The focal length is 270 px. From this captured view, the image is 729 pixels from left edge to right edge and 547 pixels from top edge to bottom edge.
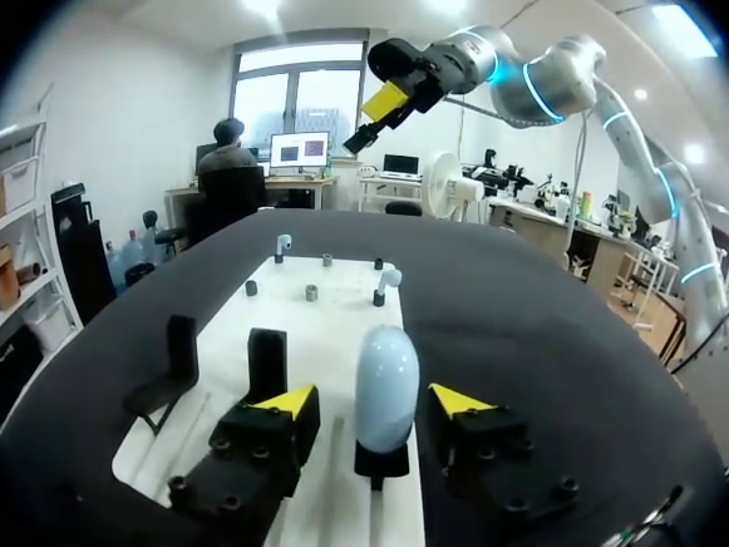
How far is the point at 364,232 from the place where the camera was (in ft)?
1.551

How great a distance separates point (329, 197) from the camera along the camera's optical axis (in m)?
2.527

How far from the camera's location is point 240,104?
2.436 m

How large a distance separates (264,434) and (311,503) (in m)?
0.047

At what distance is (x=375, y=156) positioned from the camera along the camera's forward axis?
2529 mm

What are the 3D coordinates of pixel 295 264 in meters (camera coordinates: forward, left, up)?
(0.307, 0.082, 0.012)

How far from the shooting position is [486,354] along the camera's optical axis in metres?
0.180

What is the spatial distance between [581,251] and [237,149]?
2.464 meters

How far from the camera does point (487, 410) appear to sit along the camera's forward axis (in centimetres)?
7.7

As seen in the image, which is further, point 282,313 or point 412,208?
point 412,208

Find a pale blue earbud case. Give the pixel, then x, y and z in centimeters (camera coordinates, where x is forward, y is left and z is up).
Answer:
(387,379), at (8.5, -0.8, -3.6)

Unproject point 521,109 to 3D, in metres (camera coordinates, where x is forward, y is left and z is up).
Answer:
(0.287, -0.231, 0.250)

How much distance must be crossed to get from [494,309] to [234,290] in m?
0.269

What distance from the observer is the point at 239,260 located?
32.3 cm

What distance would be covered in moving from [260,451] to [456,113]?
9.650 ft

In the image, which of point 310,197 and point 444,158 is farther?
point 310,197

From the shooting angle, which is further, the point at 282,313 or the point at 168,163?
the point at 168,163

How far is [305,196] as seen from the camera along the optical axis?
211.6cm
